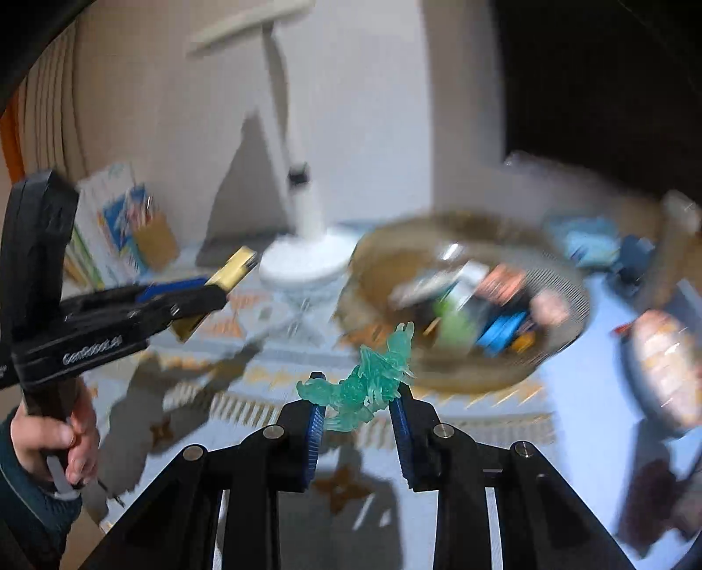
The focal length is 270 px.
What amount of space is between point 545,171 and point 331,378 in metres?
0.476

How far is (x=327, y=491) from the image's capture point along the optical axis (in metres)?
0.172

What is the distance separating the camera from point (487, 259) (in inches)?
13.74

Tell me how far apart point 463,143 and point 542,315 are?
0.299m

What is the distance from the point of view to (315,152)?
0.407 m

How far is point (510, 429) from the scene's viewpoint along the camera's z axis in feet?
0.609

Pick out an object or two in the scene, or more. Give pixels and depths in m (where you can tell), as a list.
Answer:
- ribbed amber glass bowl (566,281)
- plate (667,364)
- brown box (154,241): 0.484 m
- lighter (235,265): 0.174 m

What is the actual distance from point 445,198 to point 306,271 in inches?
10.62

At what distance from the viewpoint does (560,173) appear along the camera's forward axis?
32.7 cm

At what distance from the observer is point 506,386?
0.218m

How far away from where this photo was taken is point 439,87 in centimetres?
29.5

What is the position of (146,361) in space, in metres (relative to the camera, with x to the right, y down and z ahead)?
(-0.298, 0.073, 0.300)

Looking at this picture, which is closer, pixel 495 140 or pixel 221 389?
pixel 221 389

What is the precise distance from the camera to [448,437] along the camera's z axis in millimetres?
74

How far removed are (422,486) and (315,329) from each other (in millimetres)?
255

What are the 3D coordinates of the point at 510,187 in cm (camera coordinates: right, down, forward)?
(27.1, -21.4, 37.6)

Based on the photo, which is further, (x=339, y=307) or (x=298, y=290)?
(x=298, y=290)

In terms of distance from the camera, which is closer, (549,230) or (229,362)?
(229,362)
